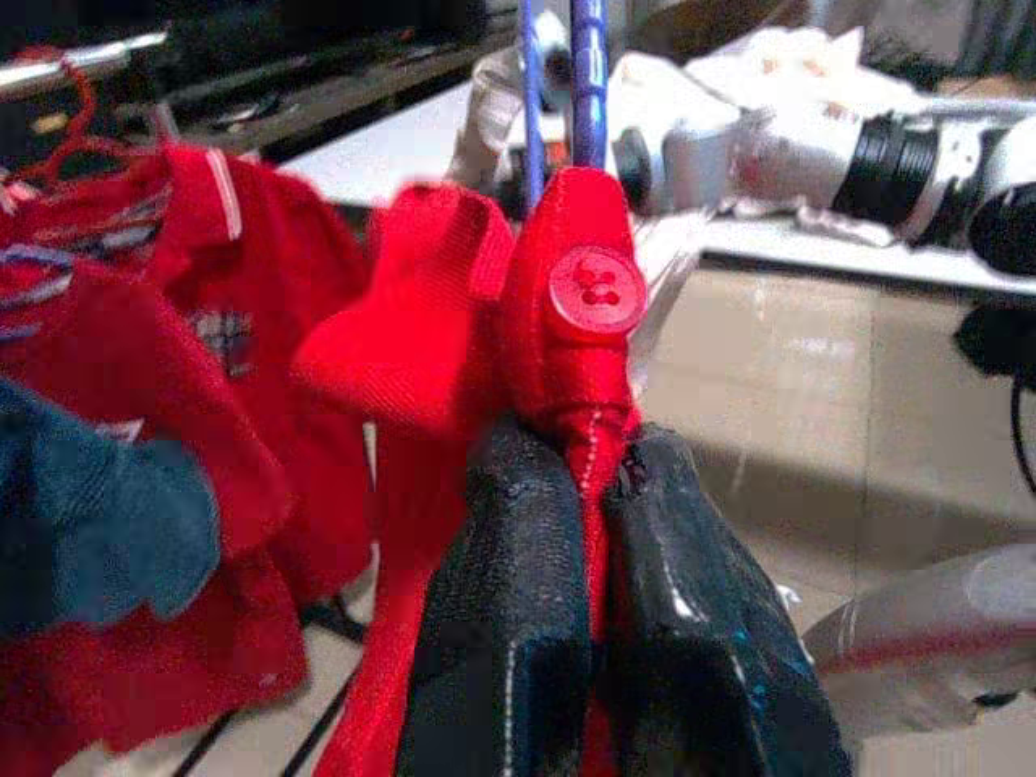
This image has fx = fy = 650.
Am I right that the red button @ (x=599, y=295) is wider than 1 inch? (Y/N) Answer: N
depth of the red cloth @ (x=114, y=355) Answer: It's roughly 53.0 centimeters from the lens.
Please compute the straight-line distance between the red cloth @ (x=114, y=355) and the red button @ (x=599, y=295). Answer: About 56.6 centimeters.
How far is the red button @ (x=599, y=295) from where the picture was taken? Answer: About 8.1 centimeters from the camera.
